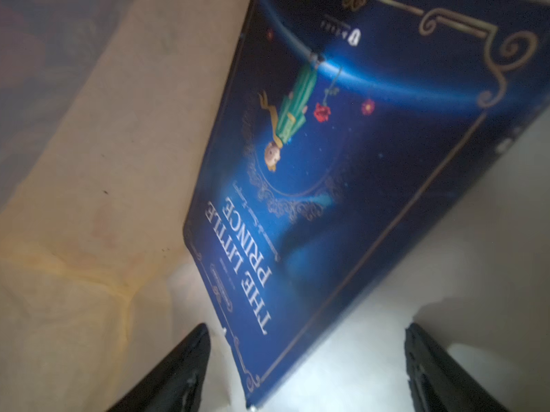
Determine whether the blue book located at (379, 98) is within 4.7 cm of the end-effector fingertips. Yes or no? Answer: No.
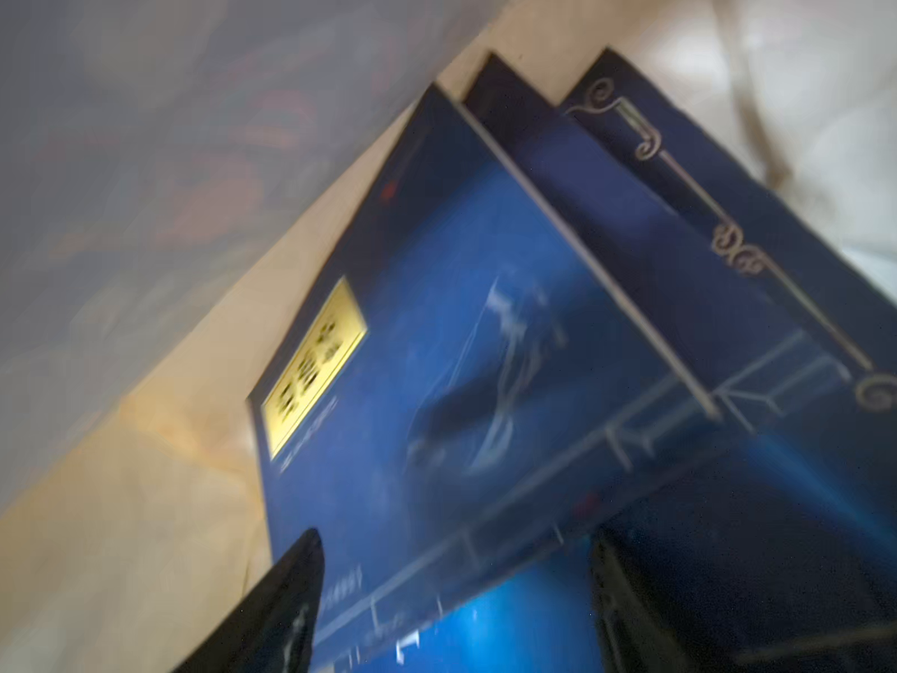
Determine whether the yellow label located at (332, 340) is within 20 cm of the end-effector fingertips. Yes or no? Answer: Yes.
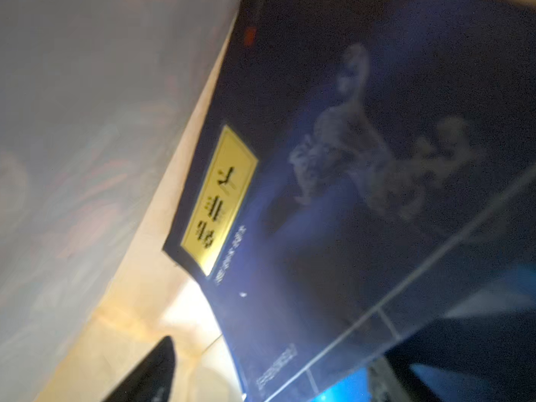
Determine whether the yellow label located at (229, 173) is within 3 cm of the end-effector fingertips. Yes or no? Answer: No.
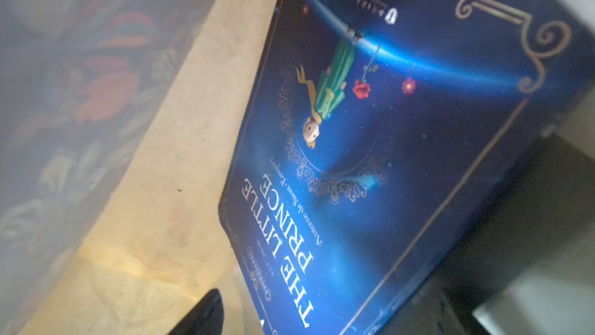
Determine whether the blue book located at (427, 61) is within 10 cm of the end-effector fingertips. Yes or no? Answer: Yes.
